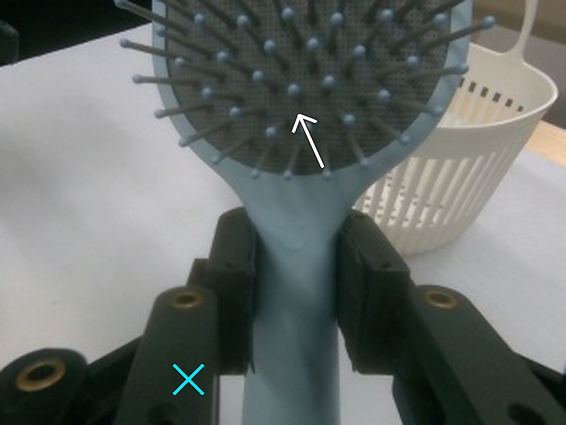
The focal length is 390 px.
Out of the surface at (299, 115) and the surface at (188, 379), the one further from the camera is the surface at (299, 115).
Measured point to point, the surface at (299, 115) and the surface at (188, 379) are 5.4 centimeters apart.
